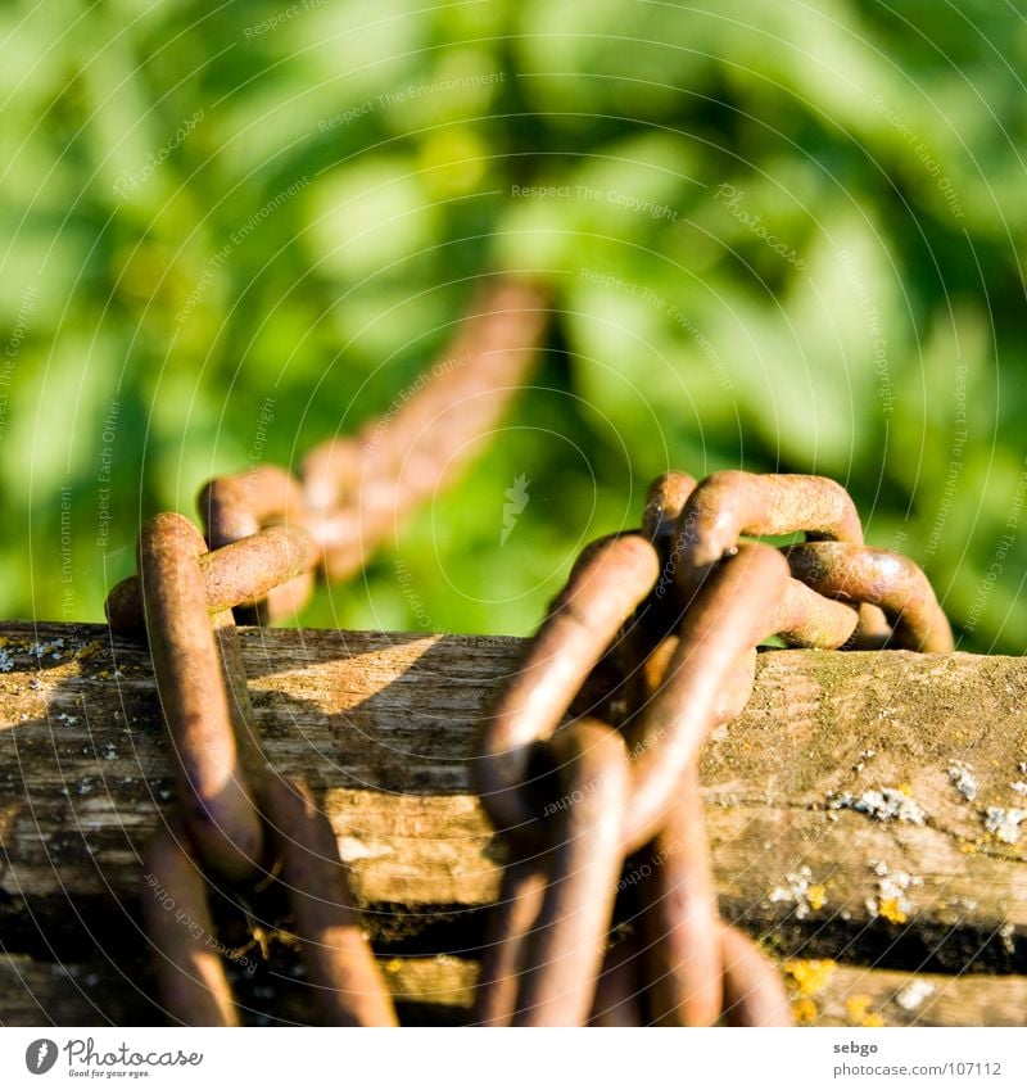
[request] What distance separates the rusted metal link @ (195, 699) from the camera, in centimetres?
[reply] Approximately 24.6 centimetres.
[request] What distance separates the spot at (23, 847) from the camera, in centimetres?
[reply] Approximately 25.0 centimetres.
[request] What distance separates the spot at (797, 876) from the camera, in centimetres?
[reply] Approximately 24.8 centimetres.
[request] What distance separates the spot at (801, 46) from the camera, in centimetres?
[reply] Approximately 36.8 centimetres.
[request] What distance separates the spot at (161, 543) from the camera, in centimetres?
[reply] Approximately 26.6 centimetres.
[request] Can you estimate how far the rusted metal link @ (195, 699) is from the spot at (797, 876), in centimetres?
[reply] approx 7.8 centimetres
